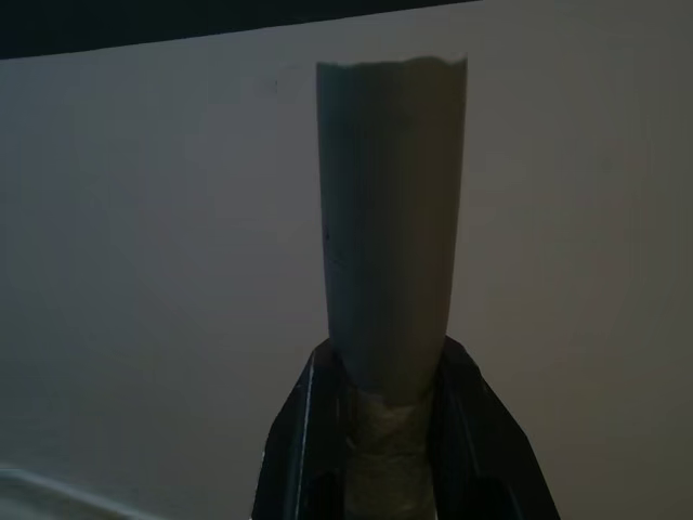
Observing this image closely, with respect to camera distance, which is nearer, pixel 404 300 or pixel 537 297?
pixel 404 300

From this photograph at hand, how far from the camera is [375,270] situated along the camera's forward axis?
6.9cm

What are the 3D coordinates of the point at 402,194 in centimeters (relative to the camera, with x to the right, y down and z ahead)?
(0.8, -0.9, 6.4)

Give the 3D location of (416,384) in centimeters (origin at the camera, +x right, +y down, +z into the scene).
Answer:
(1.3, 2.4, 8.2)

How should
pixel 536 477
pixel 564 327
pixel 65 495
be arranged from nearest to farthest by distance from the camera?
pixel 536 477
pixel 564 327
pixel 65 495

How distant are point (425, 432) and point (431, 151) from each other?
55 mm

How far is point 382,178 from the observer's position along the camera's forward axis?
2.47 inches

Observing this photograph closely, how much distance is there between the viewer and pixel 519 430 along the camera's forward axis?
71 mm

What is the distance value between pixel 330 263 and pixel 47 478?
1110 mm

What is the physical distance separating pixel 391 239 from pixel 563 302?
0.410 meters

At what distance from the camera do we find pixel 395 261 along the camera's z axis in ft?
0.224

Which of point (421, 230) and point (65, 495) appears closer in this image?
point (421, 230)

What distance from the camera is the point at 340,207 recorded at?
0.067m

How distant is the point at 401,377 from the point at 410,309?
0.015 m

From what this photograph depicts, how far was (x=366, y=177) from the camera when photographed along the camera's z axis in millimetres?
63

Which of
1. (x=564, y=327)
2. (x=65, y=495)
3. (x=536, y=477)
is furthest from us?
(x=65, y=495)

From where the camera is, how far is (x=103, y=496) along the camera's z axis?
836 mm

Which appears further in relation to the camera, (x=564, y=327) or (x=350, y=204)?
(x=564, y=327)

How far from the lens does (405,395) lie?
8.2 centimetres

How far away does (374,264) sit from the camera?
0.069 m

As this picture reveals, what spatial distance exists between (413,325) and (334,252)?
0.73 inches

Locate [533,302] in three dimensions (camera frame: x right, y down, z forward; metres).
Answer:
(0.184, 0.045, 0.429)

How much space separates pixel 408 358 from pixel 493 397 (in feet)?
0.051
